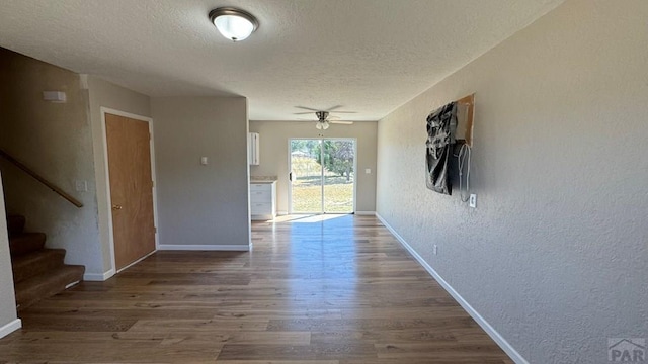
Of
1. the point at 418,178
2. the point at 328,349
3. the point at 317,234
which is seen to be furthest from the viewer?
the point at 317,234

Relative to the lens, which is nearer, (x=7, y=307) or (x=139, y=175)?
(x=7, y=307)

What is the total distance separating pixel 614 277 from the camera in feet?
4.33

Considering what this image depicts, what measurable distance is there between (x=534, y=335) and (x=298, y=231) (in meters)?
4.16

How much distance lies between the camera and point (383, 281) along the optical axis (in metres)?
3.24

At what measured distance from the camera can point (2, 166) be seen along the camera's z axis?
123 inches

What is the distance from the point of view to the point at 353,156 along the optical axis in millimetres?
6996

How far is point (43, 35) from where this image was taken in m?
2.04

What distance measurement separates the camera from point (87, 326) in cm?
238

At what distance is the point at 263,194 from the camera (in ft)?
21.3

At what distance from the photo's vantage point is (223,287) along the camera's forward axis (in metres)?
3.10

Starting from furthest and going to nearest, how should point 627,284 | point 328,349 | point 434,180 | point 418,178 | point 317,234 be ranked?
1. point 317,234
2. point 418,178
3. point 434,180
4. point 328,349
5. point 627,284

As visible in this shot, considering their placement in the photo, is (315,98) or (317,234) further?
(317,234)

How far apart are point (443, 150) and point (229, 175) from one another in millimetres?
3027

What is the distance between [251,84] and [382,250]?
10.1ft

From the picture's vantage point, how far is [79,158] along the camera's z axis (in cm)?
309

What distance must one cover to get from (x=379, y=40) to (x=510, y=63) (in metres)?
0.97

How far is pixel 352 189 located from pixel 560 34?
5.68 m

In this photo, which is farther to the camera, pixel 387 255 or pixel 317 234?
pixel 317 234

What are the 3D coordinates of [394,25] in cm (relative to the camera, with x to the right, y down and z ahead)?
(47, -106, 184)

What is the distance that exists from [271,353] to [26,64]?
13.0ft

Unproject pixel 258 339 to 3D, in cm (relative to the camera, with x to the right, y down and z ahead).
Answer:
(-53, 127, 221)

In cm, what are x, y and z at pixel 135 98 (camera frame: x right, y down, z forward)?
(-259, -115, 375)
